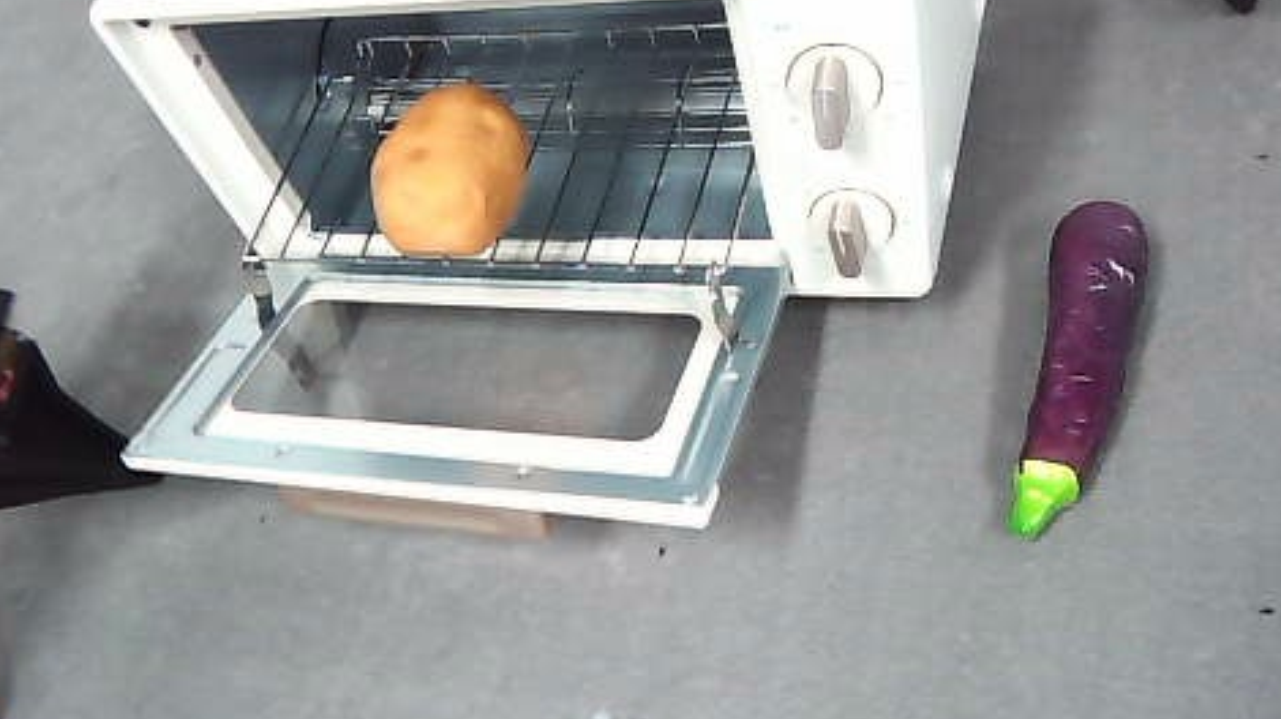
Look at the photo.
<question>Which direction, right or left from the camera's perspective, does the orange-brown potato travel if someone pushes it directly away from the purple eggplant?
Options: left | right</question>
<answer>left</answer>
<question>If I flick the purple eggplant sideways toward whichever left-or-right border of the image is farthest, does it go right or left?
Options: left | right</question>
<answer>left</answer>
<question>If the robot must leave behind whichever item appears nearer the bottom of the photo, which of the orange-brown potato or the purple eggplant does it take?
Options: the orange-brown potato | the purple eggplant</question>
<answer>the orange-brown potato</answer>
